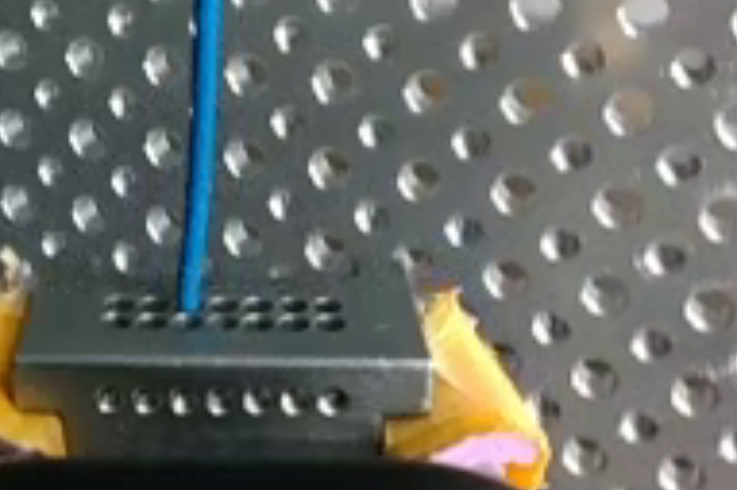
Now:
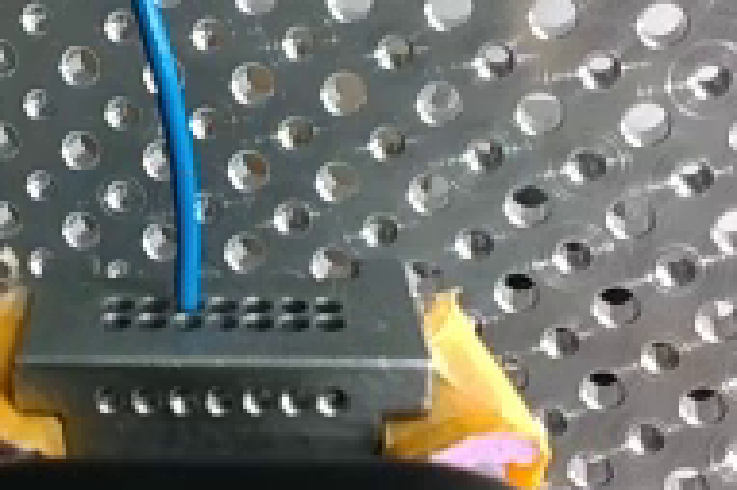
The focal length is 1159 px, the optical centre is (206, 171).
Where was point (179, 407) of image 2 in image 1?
moved
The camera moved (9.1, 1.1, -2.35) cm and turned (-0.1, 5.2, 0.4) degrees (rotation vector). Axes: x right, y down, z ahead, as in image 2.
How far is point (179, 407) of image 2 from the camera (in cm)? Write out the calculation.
In image 1: it moved, so can't triangulate
Depth by eye ≈ 11.5 cm
